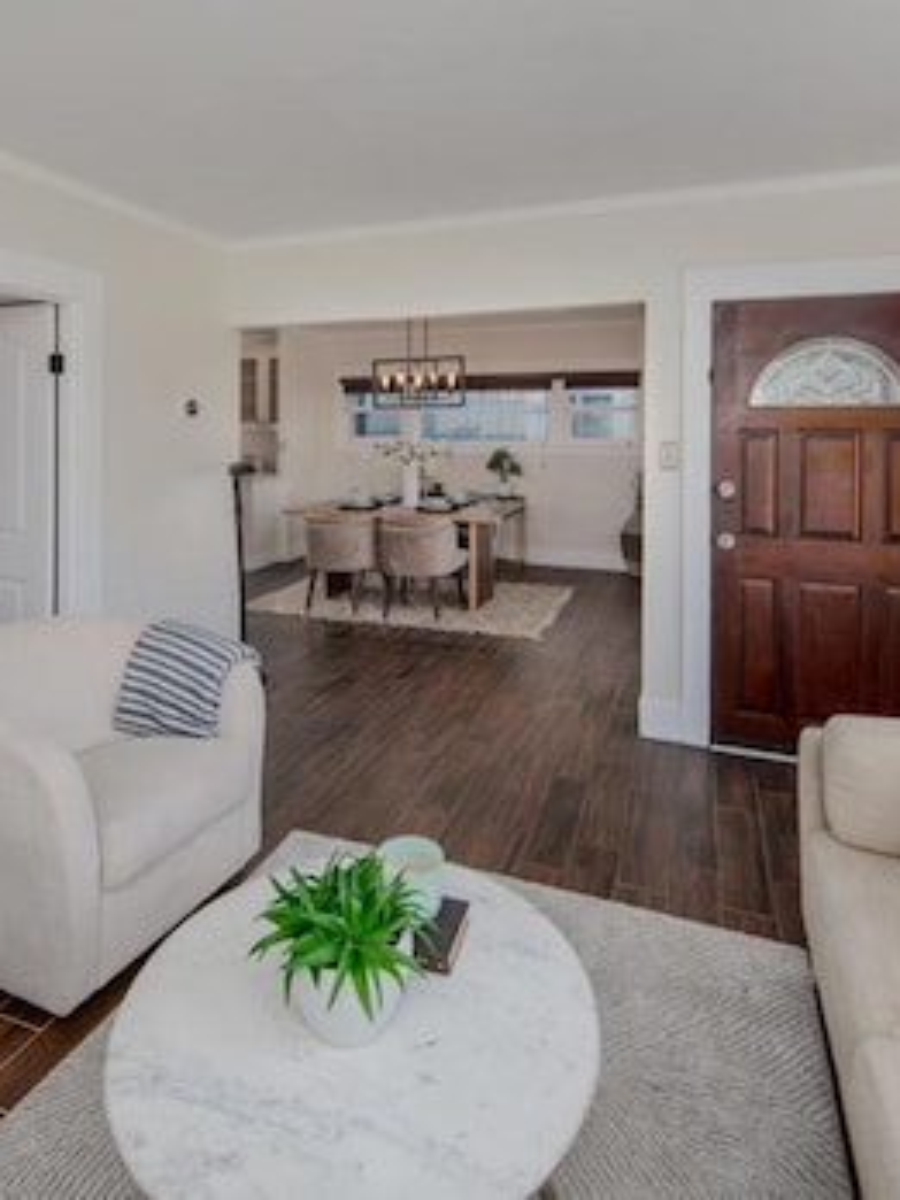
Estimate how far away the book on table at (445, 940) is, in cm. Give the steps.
Endpoints: (452, 896), (429, 972)
Physical size ≈ 13.9 cm
Apparent size = √((452 − 429)² + (972 − 896)²) = 79 px
Focal length ≈ 890 px
Depth = focal length × physical size ÷ apparent size = 890 × 13.9 ÷ 79 = 156.6 cm
